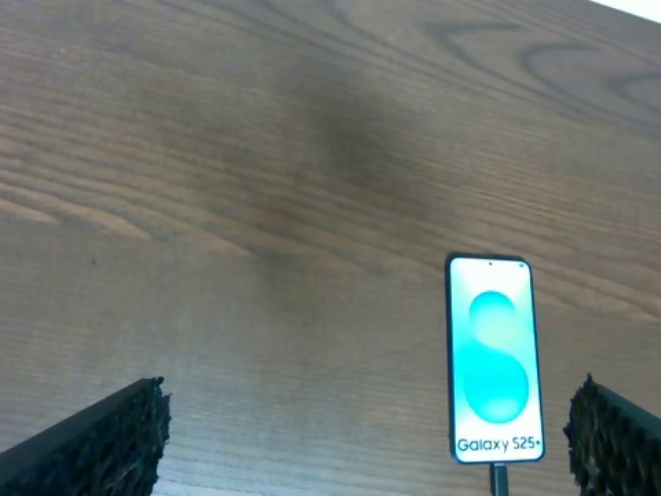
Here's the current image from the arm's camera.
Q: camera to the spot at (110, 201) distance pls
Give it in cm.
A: Seen from the camera, the spot at (110, 201) lies at a depth of 33.9 centimetres.
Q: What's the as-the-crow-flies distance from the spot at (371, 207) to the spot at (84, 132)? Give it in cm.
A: Straight-line distance, the spot at (371, 207) to the spot at (84, 132): 22.3 centimetres.
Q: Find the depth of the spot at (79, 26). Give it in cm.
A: In camera coordinates, the spot at (79, 26) has a depth of 37.0 centimetres.
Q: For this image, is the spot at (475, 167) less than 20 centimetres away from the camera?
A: no
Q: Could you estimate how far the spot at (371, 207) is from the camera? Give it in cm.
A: From where the picture was taken, the spot at (371, 207) is about 36.8 centimetres away.
